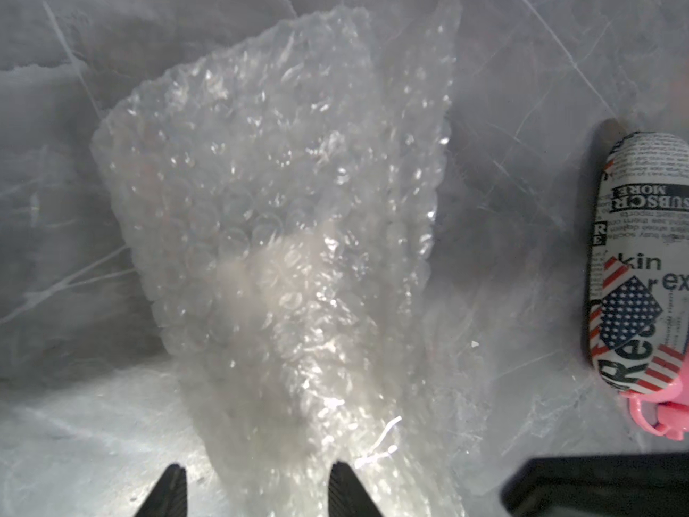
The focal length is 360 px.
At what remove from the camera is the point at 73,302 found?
11.7cm

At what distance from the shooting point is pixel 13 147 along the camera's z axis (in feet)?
0.354

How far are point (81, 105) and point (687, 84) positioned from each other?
1.471 ft

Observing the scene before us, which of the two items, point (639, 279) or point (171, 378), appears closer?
point (171, 378)

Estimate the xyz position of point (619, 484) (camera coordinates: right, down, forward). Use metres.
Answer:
(0.045, 0.036, 0.071)

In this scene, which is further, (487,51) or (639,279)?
(639,279)

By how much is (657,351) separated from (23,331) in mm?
349

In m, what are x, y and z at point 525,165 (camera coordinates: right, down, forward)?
(0.108, -0.053, 0.259)

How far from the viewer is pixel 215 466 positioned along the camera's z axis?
0.478 feet

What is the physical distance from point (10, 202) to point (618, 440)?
41.0 cm

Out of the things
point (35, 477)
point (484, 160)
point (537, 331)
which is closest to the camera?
point (35, 477)

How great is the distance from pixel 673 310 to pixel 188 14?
12.53 inches

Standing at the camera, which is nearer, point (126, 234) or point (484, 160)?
point (126, 234)

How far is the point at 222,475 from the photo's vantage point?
0.484 feet

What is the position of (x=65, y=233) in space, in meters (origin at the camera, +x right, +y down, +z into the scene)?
(-0.106, -0.009, 0.116)

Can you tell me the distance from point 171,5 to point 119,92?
0.042 m

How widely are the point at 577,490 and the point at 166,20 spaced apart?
18.5cm

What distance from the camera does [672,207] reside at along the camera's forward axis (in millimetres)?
275

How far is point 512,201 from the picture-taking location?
25.2 cm

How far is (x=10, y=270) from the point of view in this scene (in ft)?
0.348

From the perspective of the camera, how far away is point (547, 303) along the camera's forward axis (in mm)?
270

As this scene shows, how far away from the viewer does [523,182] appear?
0.258 m

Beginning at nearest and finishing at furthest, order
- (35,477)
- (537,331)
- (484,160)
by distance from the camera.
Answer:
(35,477) < (484,160) < (537,331)
